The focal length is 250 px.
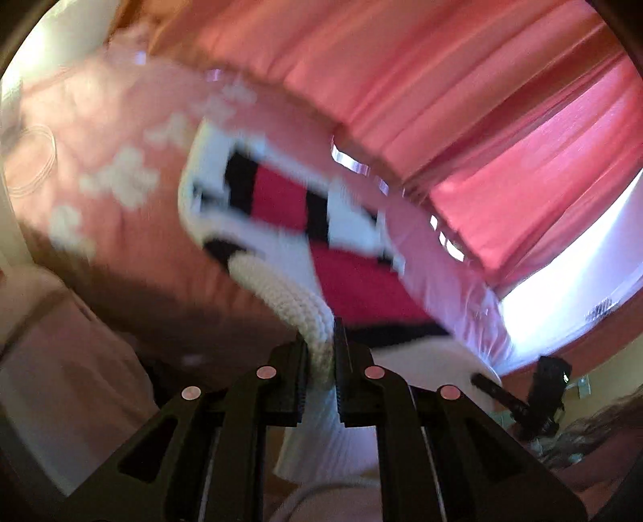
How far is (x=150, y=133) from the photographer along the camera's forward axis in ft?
1.024

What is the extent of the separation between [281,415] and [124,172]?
1.232 feet

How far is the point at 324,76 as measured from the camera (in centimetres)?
53.4

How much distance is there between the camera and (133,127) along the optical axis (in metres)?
0.288

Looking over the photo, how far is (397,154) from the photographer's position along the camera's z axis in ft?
2.364

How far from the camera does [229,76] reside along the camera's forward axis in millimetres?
499

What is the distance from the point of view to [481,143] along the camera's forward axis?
626 mm

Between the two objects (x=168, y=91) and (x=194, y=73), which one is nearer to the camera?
(x=168, y=91)

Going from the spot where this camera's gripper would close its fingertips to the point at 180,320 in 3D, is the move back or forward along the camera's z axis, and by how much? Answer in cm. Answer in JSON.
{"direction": "forward", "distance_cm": 11.7}

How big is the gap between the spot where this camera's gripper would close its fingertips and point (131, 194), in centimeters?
31.3

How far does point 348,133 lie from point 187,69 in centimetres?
51.4

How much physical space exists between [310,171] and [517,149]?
0.770m

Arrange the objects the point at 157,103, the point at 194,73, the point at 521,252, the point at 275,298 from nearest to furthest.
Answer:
the point at 275,298
the point at 157,103
the point at 194,73
the point at 521,252

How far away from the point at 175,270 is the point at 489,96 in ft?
2.878

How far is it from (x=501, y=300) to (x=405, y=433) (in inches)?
52.94

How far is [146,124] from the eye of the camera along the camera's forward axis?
1.025 feet

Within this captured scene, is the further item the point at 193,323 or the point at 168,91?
the point at 168,91

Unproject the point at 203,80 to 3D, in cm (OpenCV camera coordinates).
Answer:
(-32.3, -48.8, 47.3)

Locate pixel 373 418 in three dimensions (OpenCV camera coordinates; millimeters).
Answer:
(15, 47, 63)

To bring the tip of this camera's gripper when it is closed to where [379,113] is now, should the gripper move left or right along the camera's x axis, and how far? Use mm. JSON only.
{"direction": "right", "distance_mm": 155}

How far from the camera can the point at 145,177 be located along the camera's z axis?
0.279 metres

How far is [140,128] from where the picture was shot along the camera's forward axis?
300 millimetres

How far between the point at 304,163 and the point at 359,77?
1.003ft

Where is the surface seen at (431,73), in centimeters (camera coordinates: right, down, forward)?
(28.2, -49.5, 46.2)

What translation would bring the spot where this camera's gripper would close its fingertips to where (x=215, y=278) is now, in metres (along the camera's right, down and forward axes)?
(-0.137, -0.014, 0.164)

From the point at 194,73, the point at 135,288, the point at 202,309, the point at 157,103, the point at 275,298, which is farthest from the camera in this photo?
the point at 194,73

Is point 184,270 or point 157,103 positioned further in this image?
point 157,103
